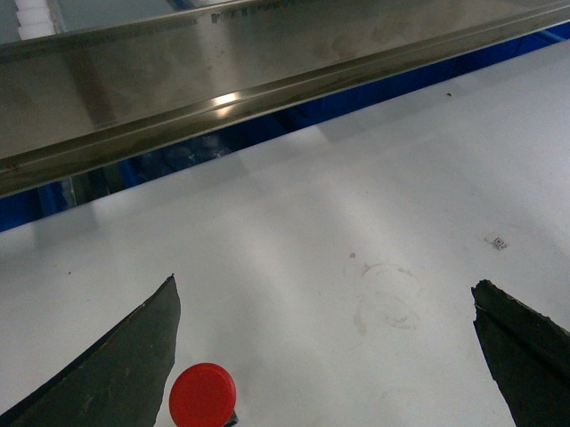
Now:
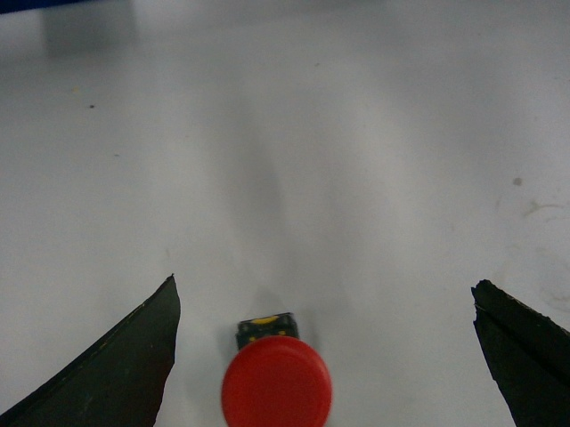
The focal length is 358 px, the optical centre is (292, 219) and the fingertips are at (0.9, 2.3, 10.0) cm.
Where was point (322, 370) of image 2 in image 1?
[230, 382]
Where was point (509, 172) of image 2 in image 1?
[346, 251]
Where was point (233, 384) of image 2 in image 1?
[179, 390]
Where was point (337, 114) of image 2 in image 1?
[232, 242]
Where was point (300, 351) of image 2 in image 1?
[217, 370]
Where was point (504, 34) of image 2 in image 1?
[323, 176]
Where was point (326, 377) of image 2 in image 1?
[232, 388]
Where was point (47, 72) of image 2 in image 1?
[41, 255]
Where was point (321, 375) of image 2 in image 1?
[229, 386]
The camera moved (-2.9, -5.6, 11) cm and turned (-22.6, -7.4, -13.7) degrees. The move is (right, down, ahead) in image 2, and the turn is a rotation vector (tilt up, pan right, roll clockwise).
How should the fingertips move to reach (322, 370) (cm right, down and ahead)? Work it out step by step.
In image 1: (230, 382)
Lens distortion: small
Corrected for the turn = (230, 382) rotated by (22.6, 7.4, 13.7) degrees = (263, 219)
Parallax in y = 219 - 370 = -151 px
Pixels from centre = 219 - 219 = 0 px
Depth = (focal length * move down - pixels from centre * move ahead) / parallax = (358 * (-5.6) - 0 * 11) / (-151) = (-2004.8 - 0) / (-151) = -2004.8 / (-151) = 13.3 cm
Right of the camera = (x - centre x) * depth / focal length = (322 - 292) * 13.3 / 358 = 1.1 cm
Down from the camera = (y - centre y) * depth / focal length = (370 - 219) * 13.3 / 358 = 5.6 cm
From the fingertips = (right, down, depth) - fingertips = (1.1, 5.6, 13.3) - (0.9, 2.3, 10.0) = (0.2, 3.3, 3.3) cm
Between the fingers? no
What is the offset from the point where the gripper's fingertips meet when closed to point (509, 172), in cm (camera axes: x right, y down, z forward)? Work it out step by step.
In image 1: (346, 251)
Lens distortion: small
Corrected for the turn = (346, 251) rotated by (22.6, 7.4, 13.7) degrees = (405, 125)
Parallax in x = 405 - 509 = -104 px
Pixels from centre = 405 - 292 = 113 px
Depth = (focal length * move right - pixels from centre * move ahead) / parallax = (358 * (-2.9) - 113 * 11) / (-104) = (-1038.2 - 1243) / (-104) = -2281.2 / (-104) = 21.9 cm
Right of the camera: about 13.4 cm
Down from the camera: about -3.0 cm
From the fingertips = (right, down, depth) - fingertips = (13.4, -3.0, 21.9) - (0.9, 2.3, 10.0) = (12.5, -5.3, 11.9) cm
Between the fingers? no
